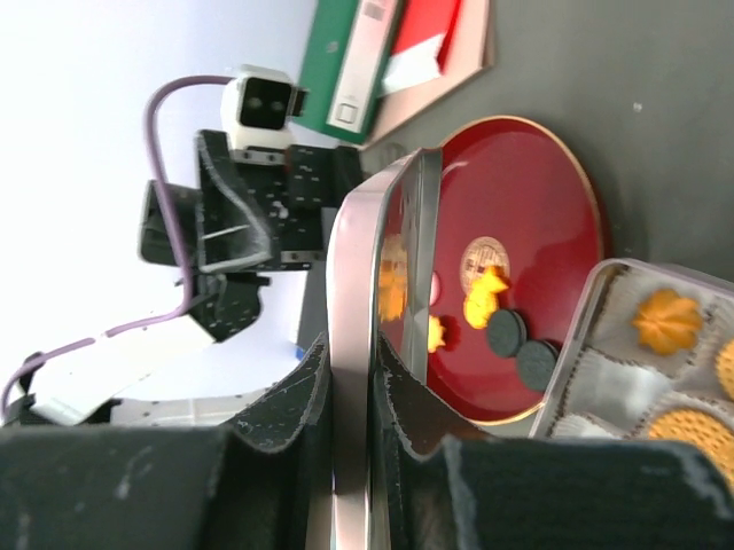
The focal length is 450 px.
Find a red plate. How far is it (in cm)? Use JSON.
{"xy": [518, 209], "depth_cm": 42.6}
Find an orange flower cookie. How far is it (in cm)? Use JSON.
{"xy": [669, 321], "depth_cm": 28.6}
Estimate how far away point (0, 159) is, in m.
0.698
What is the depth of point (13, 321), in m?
0.734
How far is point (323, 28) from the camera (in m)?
0.696
